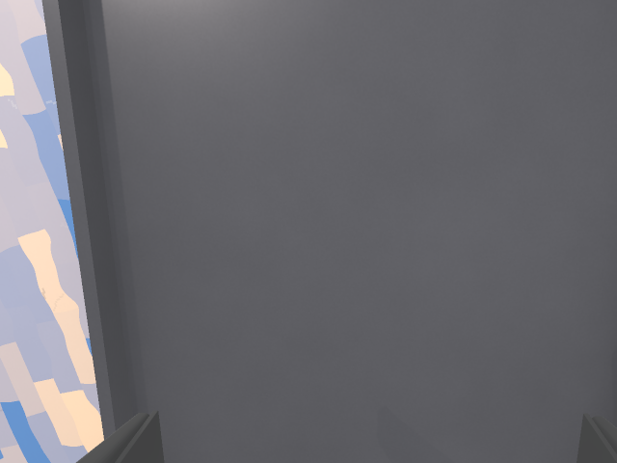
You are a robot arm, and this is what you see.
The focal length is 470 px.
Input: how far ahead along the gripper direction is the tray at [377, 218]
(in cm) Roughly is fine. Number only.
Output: 7
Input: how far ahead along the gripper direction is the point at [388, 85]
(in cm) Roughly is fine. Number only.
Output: 7
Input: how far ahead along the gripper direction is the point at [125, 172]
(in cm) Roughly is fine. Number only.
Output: 7
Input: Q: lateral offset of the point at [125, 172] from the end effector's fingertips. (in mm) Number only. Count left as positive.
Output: 75
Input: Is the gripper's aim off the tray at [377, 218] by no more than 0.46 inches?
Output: No
